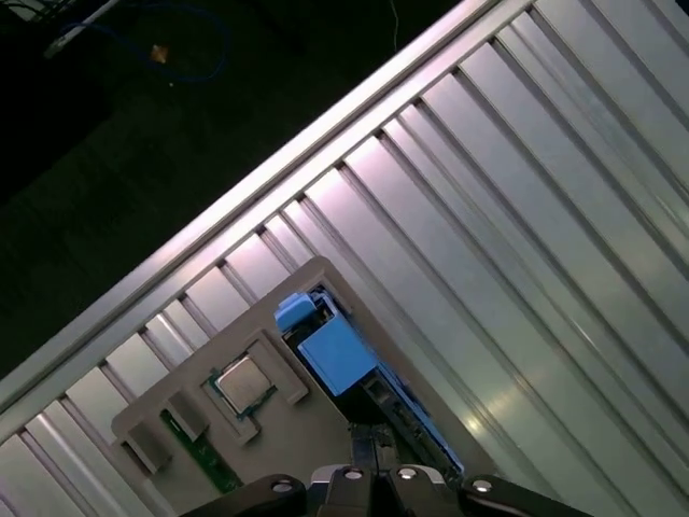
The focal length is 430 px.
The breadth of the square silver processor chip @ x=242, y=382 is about 31mm.
